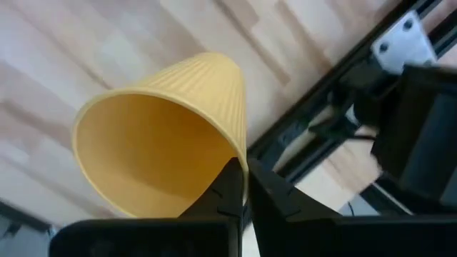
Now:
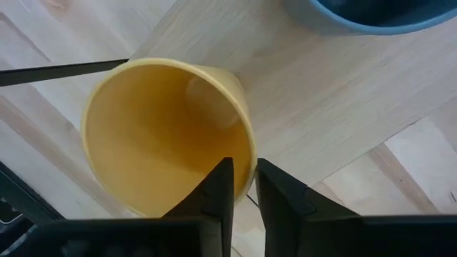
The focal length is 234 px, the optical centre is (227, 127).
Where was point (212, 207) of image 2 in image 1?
on the gripper
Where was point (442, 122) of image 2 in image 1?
out of view
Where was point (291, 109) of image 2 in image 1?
out of view
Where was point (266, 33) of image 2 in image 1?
out of view
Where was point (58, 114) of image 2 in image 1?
out of view
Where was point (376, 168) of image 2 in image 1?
out of view
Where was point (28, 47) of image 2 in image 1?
out of view
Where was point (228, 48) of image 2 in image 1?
out of view
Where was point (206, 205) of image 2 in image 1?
on the gripper
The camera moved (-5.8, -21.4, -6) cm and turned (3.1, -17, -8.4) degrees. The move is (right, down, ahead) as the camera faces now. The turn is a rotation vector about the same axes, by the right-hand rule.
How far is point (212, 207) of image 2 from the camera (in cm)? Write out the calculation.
Same point in image 1: it moves with the camera, so can't triangulate
Depth by eye ≈ 6.3 cm
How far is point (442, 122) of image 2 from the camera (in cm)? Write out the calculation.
Same point in image 1: out of view, so can't triangulate
Depth by eye ≈ 21.8 cm
